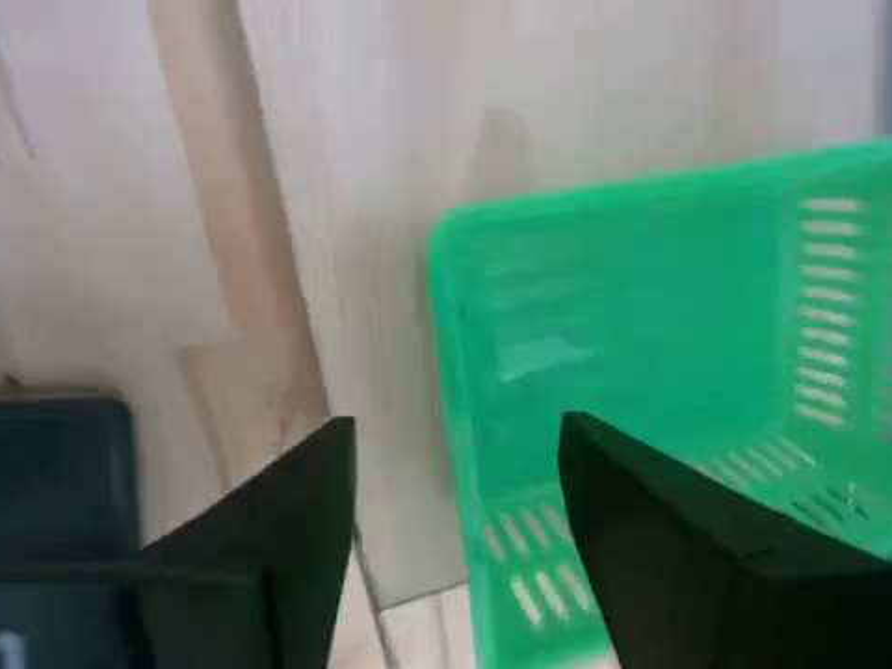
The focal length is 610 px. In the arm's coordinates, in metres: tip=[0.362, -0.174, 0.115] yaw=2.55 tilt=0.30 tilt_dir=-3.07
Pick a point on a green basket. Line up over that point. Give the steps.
Green basket: at (736, 305)
Where the gripper would land: (373, 355)
Gap right in the image ≈ 0.131 m
Gap up in the image ≈ 0.012 m
Image right, in the arm's axes = (cos(yaw), sin(yaw)) = (cos(2.55), sin(2.55)) = (-0.830, 0.558)
Image up, in the arm's axes = (-sin(yaw), cos(yaw)) = (-0.558, -0.830)
Move = gap right × image right + gap up × image up = 0.131 × (-0.830, 0.558) + 0.012 × (-0.558, -0.830) = (-0.115, 0.063) m
Goal = tip + move = (0.362, -0.174) + (-0.115, 0.063) = (0.247, -0.111) m
Distance to move = √((-0.115)² + 0.063²) = 0.131 m
Lined up before moving (within 0.02 m)? 0.131 ≥ 0.02, so no
